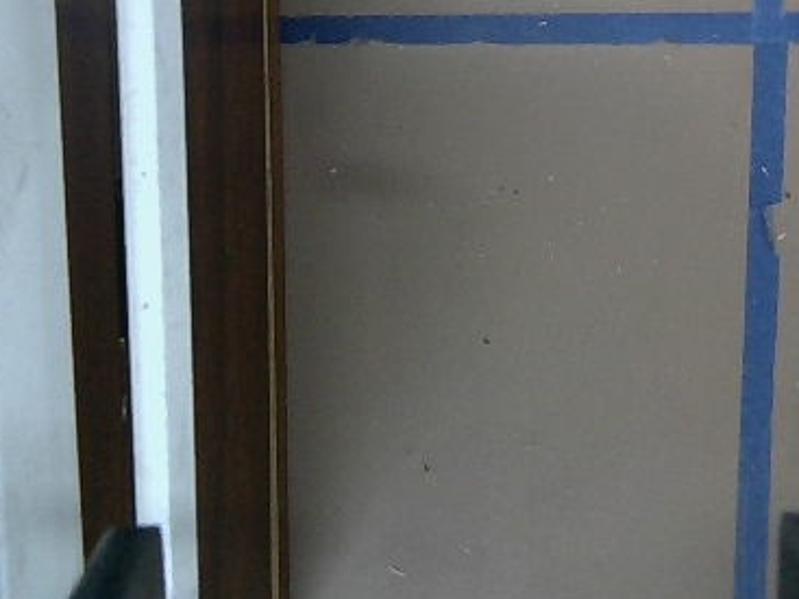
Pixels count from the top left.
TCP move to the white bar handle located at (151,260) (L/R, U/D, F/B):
Left: 0.056 meters, then up: 0.040 meters, then forward: 0.030 meters.
